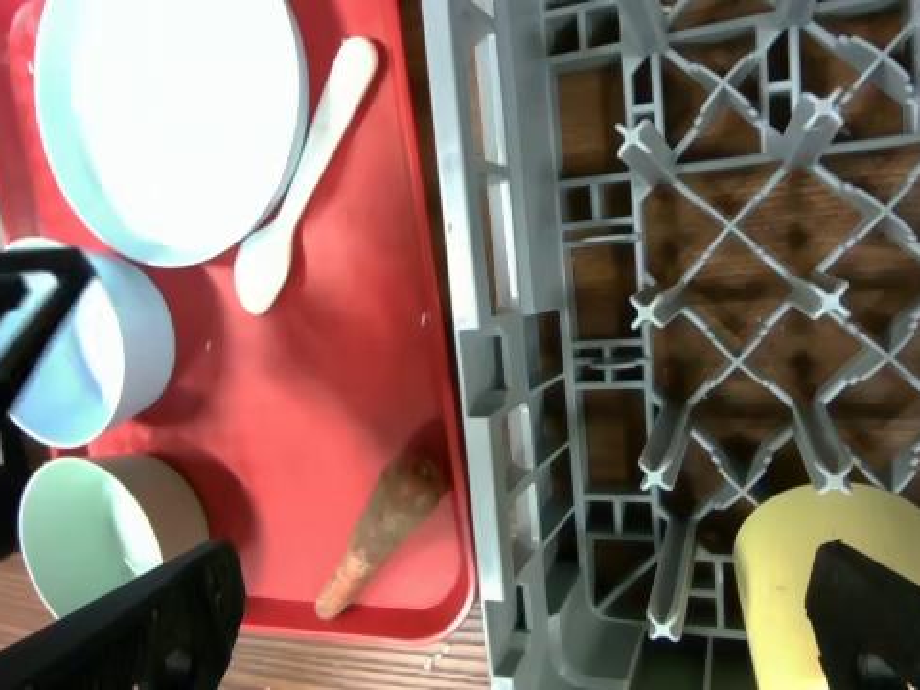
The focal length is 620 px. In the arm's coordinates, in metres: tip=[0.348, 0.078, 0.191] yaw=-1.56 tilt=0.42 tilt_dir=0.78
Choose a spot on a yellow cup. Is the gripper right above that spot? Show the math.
Yellow cup: at (809, 528)
Spot straight below the gripper: (655, 372)
Offset right in the picture ≈ 0.059 m
Offset up in the picture ≈ -0.044 m
Picture right, in the arm's axes = (cos(yaw), sin(yaw)) = (cos(-1.56), sin(-1.56)) = (0.011, -1.000)
Picture up, in the arm's axes = (-sin(yaw), cos(yaw)) = (1.000, 0.011)
Move = offset right · picture right + offset up · picture up = 0.059 · (0.011, -1.000) + (-0.044) · (1.000, 0.011) = (-0.043, -0.059) m
Goal = tip + move = (0.348, 0.078) + (-0.043, -0.059) = (0.305, 0.019) m
Length of the move = √((-0.043)² + (-0.059)²) = 0.073 m
Lined up (within 0.02 m)? 0.073 ≥ 0.02, so no
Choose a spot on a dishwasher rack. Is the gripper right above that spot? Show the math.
Dishwasher rack: at (759, 229)
Spot straight below the gripper: (655, 372)
Offset right in the picture ≈ 0.040 m
Offset up in the picture ≈ 0.062 m
Picture right, in the arm's axes = (cos(yaw), sin(yaw)) = (cos(-1.56), sin(-1.56)) = (0.011, -1.000)
Picture up, in the arm's axes = (-sin(yaw), cos(yaw)) = (1.000, 0.011)
Move = offset right · picture right + offset up · picture up = 0.040 · (0.011, -1.000) + 0.062 · (1.000, 0.011) = (0.062, -0.039) m
Goal = tip + move = (0.348, 0.078) + (0.062, -0.039) = (0.410, 0.039) m
Length of the move = √(0.062² + (-0.039)²) = 0.073 m
Lined up (within 0.02 m)? 0.073 ≥ 0.02, so no
